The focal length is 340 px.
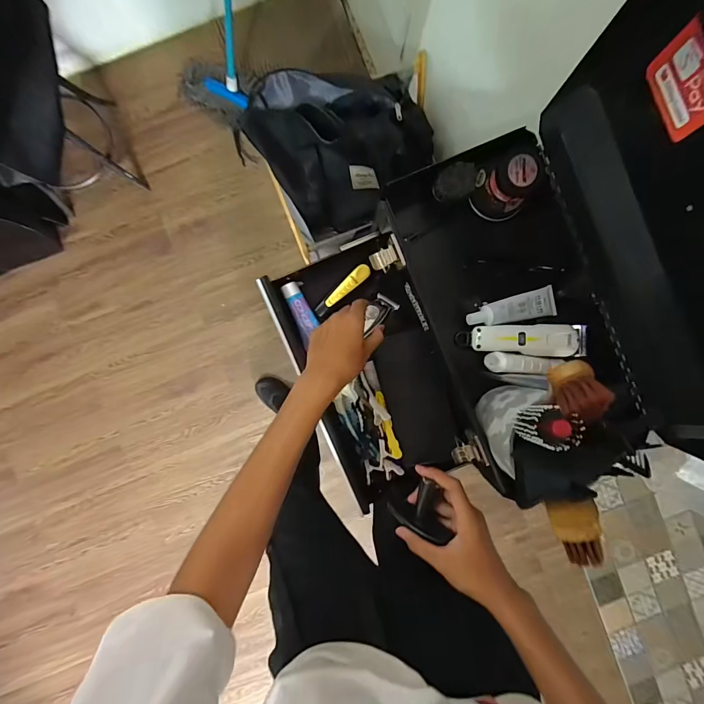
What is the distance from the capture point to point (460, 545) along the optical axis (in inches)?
15.55

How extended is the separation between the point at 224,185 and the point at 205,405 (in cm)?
87.4

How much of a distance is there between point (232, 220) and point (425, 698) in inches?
55.39

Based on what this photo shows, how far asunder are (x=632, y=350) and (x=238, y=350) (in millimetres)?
1286

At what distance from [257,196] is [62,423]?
1.227 m

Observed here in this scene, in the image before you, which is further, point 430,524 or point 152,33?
point 152,33

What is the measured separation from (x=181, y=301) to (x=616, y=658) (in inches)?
93.57

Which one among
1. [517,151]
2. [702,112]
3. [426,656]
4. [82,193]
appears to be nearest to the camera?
[702,112]

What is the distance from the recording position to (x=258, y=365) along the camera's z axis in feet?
4.784

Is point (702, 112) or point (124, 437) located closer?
point (702, 112)

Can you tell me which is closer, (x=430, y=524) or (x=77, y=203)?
(x=430, y=524)

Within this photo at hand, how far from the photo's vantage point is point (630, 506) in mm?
1407

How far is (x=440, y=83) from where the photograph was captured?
74.5cm

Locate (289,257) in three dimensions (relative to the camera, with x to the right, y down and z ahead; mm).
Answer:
(-252, -383, 1383)

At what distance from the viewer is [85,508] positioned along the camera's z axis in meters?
1.453

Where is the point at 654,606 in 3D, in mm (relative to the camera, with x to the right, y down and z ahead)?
(1320, 1111, 1488)

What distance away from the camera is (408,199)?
538 mm

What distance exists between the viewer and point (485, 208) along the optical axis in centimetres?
48.9

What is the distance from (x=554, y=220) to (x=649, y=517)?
160.5cm

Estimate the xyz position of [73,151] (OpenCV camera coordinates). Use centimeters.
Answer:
(-104.8, -75.6, 128.6)

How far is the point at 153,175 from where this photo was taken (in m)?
1.338

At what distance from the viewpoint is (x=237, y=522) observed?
12.39 inches

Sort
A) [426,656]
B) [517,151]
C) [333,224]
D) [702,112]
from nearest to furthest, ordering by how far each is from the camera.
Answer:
[702,112], [426,656], [517,151], [333,224]
